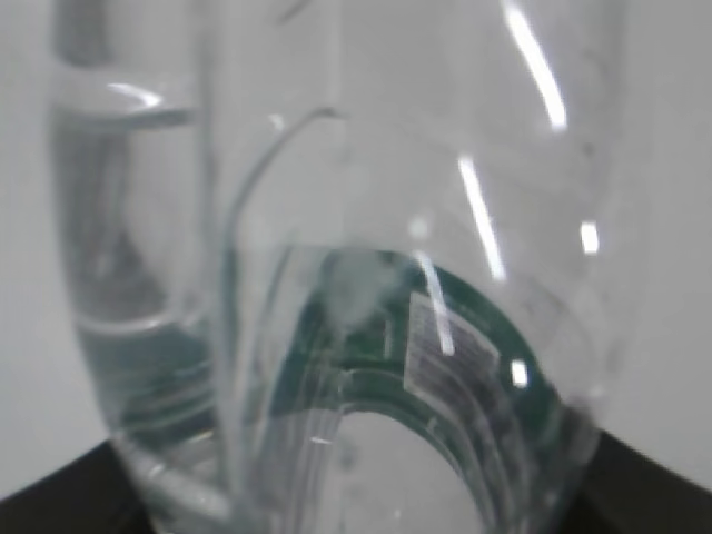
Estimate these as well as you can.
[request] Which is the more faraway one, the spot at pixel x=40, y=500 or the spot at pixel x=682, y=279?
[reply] the spot at pixel x=682, y=279
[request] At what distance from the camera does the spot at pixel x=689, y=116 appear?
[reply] 29.5 cm
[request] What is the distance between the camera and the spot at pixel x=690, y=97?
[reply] 29.6 cm
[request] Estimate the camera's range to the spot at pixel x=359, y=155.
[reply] 31.8 cm
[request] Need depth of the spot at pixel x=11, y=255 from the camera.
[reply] 25.4 cm
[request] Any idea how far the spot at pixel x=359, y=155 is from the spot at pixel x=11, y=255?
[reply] 18.2 cm
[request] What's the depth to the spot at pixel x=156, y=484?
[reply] 7.0 cm
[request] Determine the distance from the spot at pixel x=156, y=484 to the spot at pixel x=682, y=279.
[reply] 29.0 cm
